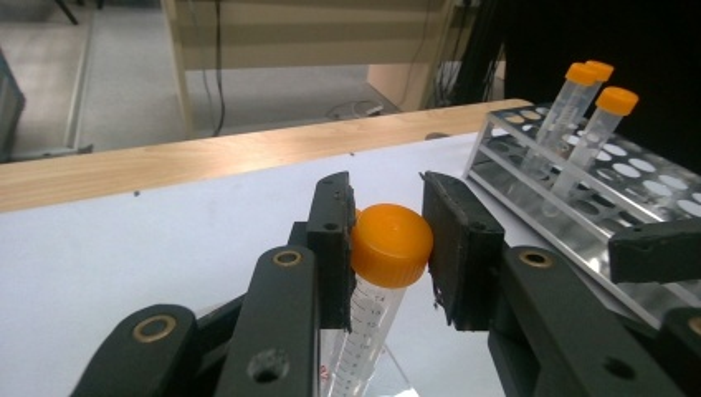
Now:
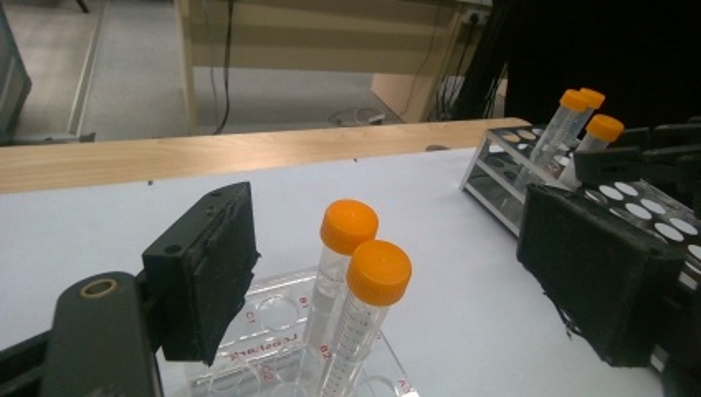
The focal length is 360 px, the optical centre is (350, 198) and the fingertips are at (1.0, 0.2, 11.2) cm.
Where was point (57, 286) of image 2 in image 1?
[38, 313]
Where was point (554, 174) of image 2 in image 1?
[563, 155]
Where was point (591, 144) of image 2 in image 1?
[602, 120]
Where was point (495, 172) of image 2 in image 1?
[499, 157]
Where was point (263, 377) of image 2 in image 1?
out of view
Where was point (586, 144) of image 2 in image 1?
[596, 120]
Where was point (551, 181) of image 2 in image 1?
[560, 162]
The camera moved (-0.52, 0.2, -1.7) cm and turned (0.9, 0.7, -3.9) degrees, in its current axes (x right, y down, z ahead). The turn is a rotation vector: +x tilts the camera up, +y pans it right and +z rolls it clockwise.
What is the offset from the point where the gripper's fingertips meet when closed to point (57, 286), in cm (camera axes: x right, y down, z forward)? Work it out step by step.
Same point in image 1: (38, 313)
Lens distortion: small
Without the rotation = (38, 313) rotated by (-0.9, -0.7, 3.9) degrees = (21, 299)
Parallax in x = 21 - 57 = -36 px
Pixels from centre = 21 - 350 = -329 px
Depth = (focal length * move right - pixels from centre * move ahead) / parallax = (360 * (-0.52) - (-329) * (-1.7)) / (-36) = (-187.2 - 559.3) / (-36) = -746.5 / (-36) = 20.7 cm
Right of the camera ~ -17.1 cm
Down from the camera ~ 5.1 cm
From the fingertips = (right, down, depth) - fingertips = (-17.1, 5.1, 20.7) - (1.0, 0.2, 11.2) = (-18.1, 4.9, 9.5) cm
Is that point where the fingertips would close? no
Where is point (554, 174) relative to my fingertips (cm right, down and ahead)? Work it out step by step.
Same point in image 1: (563, 155)
Lens distortion: small
Without the rotation = (563, 155) rotated by (-0.9, -0.7, 3.9) degrees = (559, 175)
Parallax in x = 559 - 554 = 5 px, too small to triangulate
Depth by eye ~ 30.1 cm
Right of the camera = (x - centre x) * depth / focal length = (554 - 350) * 30.1 / 360 = 17.1 cm
Down from the camera = (y - centre y) * depth / focal length = (174 - 198) * 30.1 / 360 = -2.0 cm
From the fingertips = (right, down, depth) - fingertips = (17.1, -2.0, 30.1) - (1.0, 0.2, 11.2) = (16.1, -2.2, 18.9) cm
Is that point where the fingertips would close? no
